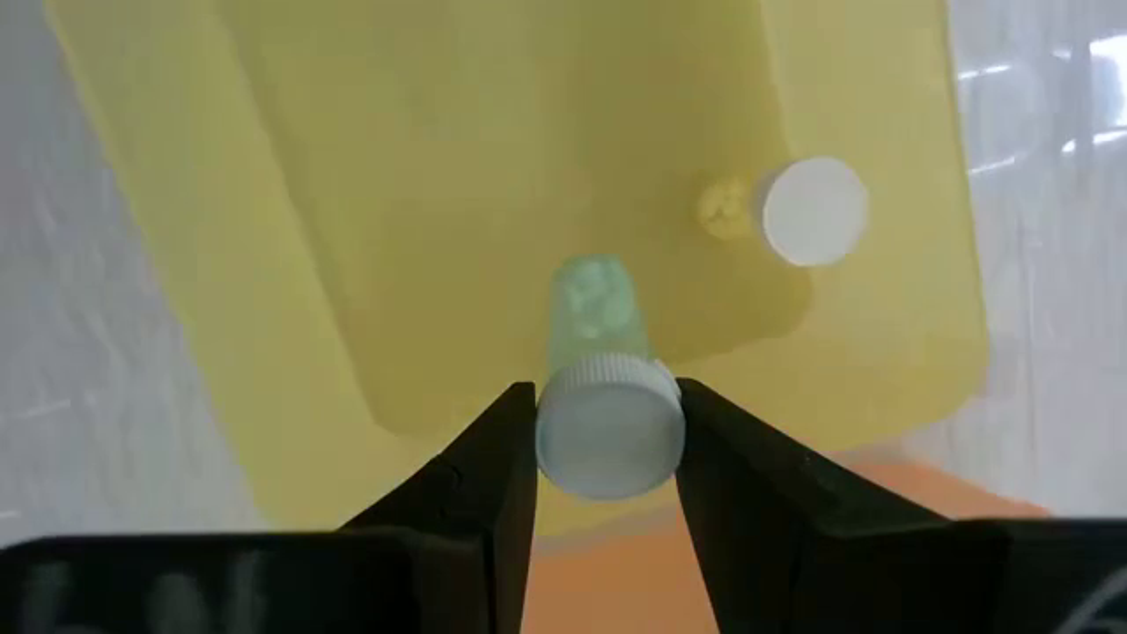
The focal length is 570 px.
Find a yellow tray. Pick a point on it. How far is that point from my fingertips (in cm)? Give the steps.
Where the fingertips would meet: at (618, 416), depth ≈ 10.9 cm
Yellow tray: at (377, 150), depth ≈ 19.0 cm
Forward = object depth - fingertip depth = 19.0 - 10.9 = 8.1 cm
Right of the fingertips ≈ -7.3 cm
Down from the fingertips ≈ -7.5 cm
Straight-line distance = √(forward² + right² + down²) = √(8.1² + (-7.3)² + (-7.5)²) = 13.2 cm
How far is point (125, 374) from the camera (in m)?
0.200
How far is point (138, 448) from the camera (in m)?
0.205
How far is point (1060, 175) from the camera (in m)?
0.207
